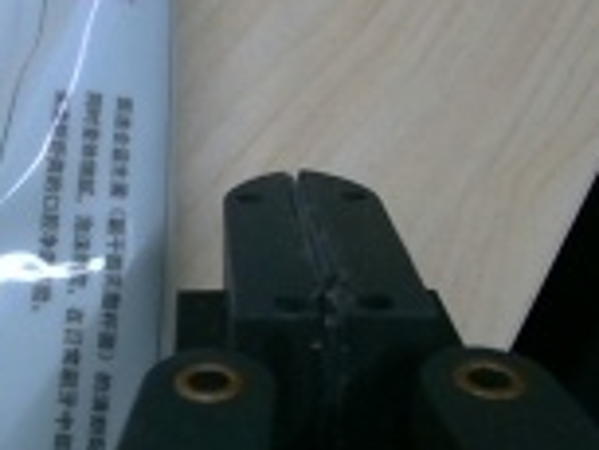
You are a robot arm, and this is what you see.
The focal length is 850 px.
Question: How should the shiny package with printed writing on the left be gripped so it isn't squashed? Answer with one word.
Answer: Gently

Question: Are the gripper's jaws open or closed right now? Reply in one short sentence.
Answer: The gripper's jaws are closed.

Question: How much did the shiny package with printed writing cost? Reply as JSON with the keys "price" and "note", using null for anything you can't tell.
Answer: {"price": null, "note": "The price can't be told from the photo."}

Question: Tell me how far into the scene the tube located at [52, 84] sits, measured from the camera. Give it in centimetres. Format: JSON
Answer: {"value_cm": 11.2}

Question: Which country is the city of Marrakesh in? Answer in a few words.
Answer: It's in Morocco.

